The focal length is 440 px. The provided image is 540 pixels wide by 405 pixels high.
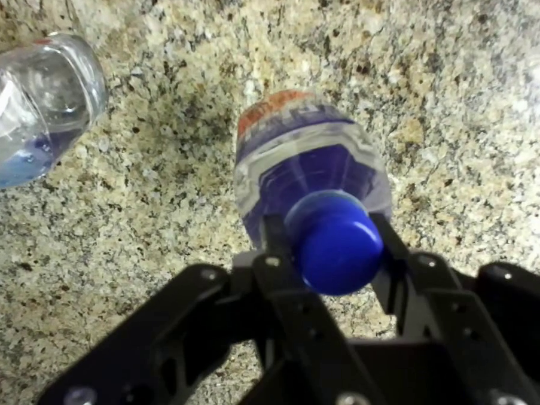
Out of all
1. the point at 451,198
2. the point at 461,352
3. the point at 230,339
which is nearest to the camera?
the point at 461,352

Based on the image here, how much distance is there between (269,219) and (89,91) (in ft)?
0.631

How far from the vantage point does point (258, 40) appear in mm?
329

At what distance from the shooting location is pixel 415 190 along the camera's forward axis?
0.398 m

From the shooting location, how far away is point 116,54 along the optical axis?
32.7cm

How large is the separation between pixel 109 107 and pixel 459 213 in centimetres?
32.1

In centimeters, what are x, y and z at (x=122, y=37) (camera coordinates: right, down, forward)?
(-11.0, -12.3, 32.2)

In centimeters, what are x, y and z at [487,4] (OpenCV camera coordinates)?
(15.8, -14.4, 32.8)

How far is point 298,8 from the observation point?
32.1 cm

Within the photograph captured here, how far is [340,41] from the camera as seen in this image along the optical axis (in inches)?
13.13

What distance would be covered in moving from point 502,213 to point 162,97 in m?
0.321

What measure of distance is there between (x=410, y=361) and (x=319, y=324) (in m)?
0.020

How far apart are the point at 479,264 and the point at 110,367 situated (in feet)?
1.404

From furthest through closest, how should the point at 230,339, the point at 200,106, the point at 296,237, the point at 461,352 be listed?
the point at 200,106 → the point at 296,237 → the point at 230,339 → the point at 461,352

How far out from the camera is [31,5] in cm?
30.7

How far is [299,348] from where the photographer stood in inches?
3.35

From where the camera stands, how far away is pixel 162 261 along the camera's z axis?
41.8cm

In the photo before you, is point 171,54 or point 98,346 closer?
point 98,346

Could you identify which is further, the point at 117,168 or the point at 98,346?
the point at 117,168

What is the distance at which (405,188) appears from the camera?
0.396m

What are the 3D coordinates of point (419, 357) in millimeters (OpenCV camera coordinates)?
(31, 32, 94)

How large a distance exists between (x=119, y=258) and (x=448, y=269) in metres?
0.348

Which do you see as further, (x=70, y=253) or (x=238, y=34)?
(x=70, y=253)
